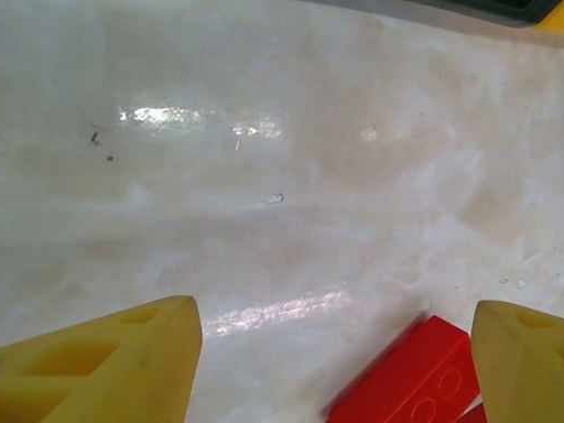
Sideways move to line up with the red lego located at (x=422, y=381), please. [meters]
right: 0.033 m
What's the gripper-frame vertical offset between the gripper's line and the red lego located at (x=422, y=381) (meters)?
down: 0.074 m
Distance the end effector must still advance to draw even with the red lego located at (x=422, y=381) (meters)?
0.041 m
